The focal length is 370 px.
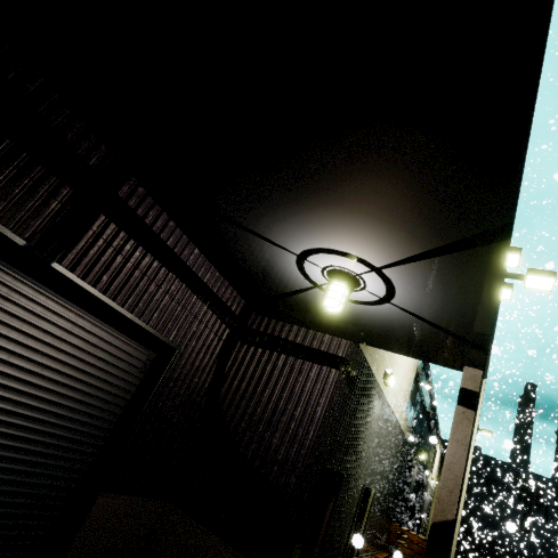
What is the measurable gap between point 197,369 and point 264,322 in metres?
1.61

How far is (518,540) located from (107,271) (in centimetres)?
7108

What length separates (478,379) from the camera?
498 cm

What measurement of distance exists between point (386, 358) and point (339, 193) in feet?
20.7

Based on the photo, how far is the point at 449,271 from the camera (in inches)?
134

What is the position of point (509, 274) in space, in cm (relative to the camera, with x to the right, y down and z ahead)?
(650, -14, 1030)

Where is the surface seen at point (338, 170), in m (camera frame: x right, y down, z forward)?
(0.47, -0.86, 2.86)

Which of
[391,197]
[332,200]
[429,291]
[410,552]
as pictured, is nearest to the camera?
[391,197]

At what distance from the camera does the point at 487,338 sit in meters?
4.18

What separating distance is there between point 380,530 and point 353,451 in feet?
20.0

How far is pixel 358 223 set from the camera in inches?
131

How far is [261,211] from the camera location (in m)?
3.87

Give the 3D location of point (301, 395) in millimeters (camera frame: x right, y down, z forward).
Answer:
(379, 1897, 6073)

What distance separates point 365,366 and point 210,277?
11.6ft

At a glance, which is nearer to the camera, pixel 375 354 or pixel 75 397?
pixel 75 397

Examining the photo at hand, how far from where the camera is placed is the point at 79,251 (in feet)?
13.3

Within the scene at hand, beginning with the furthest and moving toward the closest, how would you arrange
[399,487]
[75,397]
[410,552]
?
[399,487] → [410,552] → [75,397]

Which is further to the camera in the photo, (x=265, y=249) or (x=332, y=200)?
(x=265, y=249)

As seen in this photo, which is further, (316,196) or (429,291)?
(429,291)

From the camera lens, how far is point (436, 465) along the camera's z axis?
26161mm

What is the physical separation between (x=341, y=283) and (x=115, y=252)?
2746 millimetres

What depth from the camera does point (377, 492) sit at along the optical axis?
1013 cm

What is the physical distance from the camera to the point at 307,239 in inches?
156
